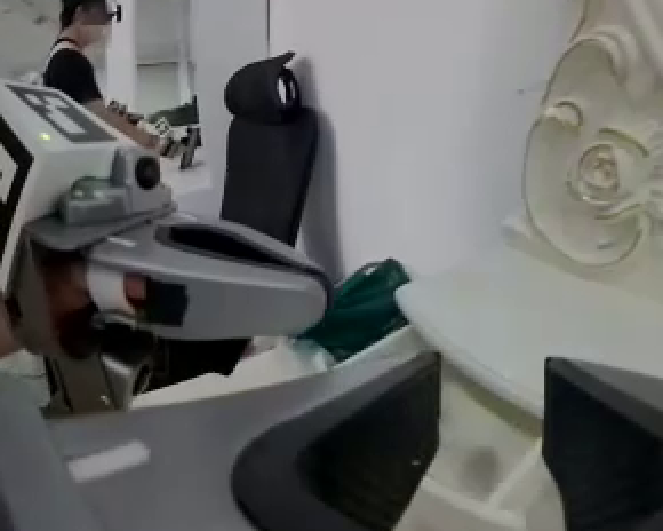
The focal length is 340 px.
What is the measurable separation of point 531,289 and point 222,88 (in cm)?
129.1

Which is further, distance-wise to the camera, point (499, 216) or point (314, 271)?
point (499, 216)

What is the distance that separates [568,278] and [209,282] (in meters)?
0.261

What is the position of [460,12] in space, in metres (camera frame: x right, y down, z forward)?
(0.124, -0.291, 0.313)

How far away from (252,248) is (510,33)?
1.007 ft

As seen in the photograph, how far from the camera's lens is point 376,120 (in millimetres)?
567

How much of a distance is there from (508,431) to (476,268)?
0.142 meters

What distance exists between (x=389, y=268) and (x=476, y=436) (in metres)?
0.200

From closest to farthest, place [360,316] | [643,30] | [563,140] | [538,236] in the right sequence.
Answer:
[643,30] < [563,140] < [538,236] < [360,316]

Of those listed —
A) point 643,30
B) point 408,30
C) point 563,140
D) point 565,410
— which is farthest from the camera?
point 408,30

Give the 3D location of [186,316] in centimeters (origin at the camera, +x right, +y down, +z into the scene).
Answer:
(-6.1, 2.2, 15.8)

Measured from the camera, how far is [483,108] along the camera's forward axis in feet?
1.069

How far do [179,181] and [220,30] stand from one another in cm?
62.1

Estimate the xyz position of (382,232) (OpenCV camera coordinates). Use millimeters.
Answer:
(92, -60, 651)

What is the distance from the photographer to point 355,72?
1.960 feet

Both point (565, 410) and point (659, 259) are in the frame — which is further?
point (659, 259)

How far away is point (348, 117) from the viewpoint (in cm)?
66.9

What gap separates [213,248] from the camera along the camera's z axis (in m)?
0.199

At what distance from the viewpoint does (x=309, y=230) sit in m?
1.125

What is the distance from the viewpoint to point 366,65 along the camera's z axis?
553mm

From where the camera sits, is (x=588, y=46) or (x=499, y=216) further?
(x=499, y=216)

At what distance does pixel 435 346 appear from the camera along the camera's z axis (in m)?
0.231

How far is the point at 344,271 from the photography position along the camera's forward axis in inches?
36.57
